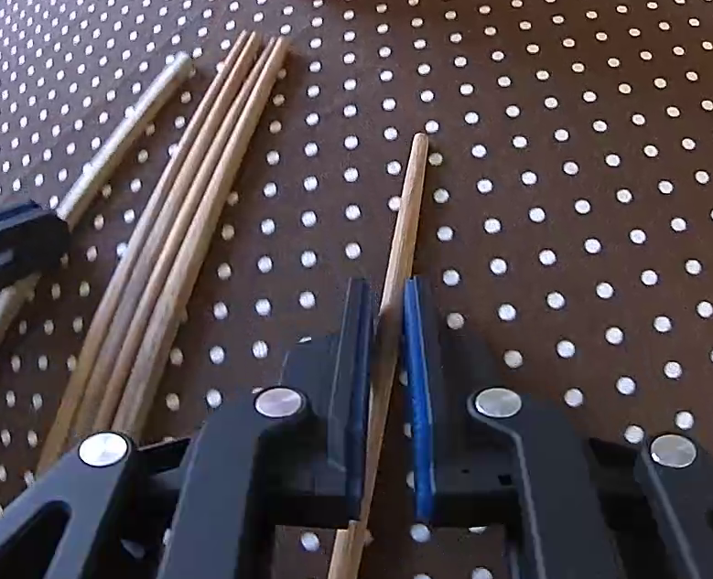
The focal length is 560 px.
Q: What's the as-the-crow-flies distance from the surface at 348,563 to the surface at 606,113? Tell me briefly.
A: Around 5.3 inches, point to point.
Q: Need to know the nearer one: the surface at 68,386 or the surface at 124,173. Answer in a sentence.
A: The surface at 68,386 sits closer.
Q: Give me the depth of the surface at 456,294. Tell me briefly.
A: Close to 5.4 inches.
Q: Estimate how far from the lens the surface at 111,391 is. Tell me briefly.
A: Estimated at 5.6 inches.
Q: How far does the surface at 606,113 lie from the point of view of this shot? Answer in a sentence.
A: It's 5.7 inches away.
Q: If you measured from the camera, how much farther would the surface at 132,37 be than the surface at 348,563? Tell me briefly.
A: About 3.9 inches.
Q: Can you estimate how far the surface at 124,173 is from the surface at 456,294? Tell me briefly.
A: Estimated: 4.6 inches.
